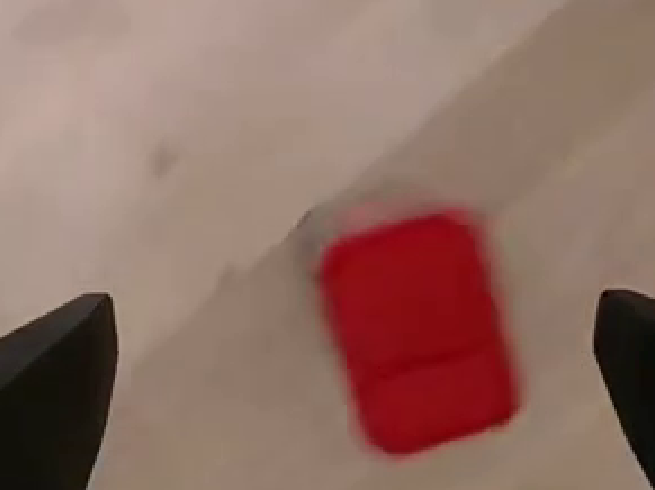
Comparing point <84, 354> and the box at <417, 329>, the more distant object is the box at <417, 329>.
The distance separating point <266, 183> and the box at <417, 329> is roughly four inches.
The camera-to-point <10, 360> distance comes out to three inches.
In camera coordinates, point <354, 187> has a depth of eleven inches.
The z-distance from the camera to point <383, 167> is eleven inches.
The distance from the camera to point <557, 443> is twelve inches.
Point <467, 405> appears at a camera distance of eight inches.
